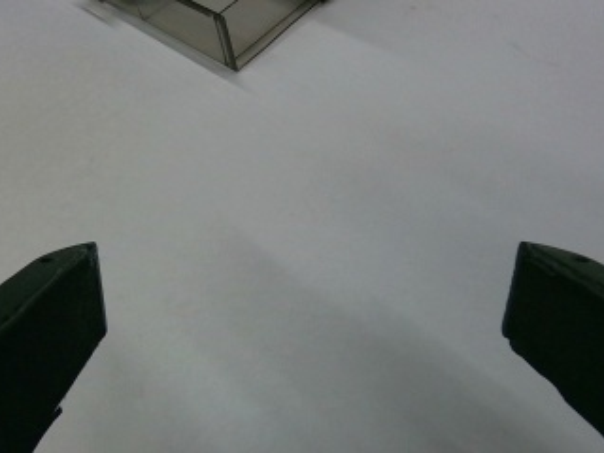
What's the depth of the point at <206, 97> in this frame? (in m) 0.198 m
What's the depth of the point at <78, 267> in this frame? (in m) 0.076 m
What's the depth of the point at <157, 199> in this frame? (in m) 0.168 m
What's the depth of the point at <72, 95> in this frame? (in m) 0.203 m
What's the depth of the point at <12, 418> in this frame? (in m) 0.058 m
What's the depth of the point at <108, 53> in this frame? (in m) 0.220 m
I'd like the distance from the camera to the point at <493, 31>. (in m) 0.214 m
